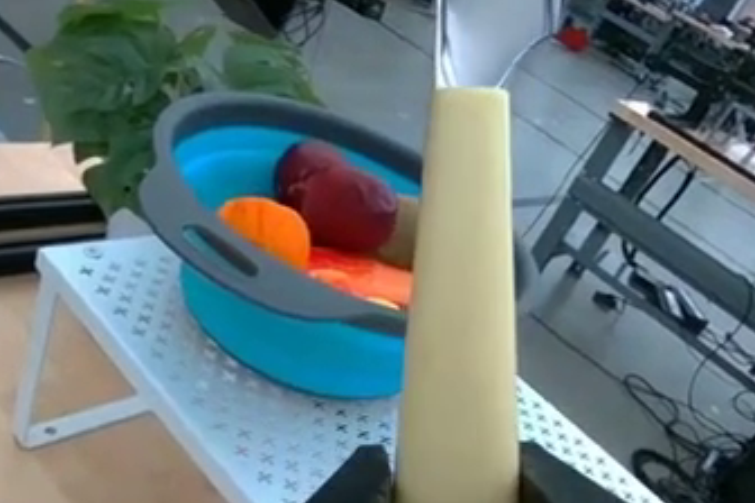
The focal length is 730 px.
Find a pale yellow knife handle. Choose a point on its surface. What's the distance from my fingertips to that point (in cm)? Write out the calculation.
Where the fingertips would meet: at (442, 473), depth ≈ 10.9 cm
Pale yellow knife handle: at (457, 369), depth ≈ 9.4 cm
Ahead = object depth - fingertip depth = 9.4 - 10.9 = -1.5 cm
Right of the fingertips ≈ 0.1 cm
Down from the fingertips ≈ -1.6 cm
Distance = sqrt(ahead^2 + right^2 + down^2) = sqrt((-1.5)^2 + 0.1^2 + (-1.6)^2) = 2.2 cm
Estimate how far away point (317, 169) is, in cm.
36.7
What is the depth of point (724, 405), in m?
2.859
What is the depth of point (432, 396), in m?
0.094
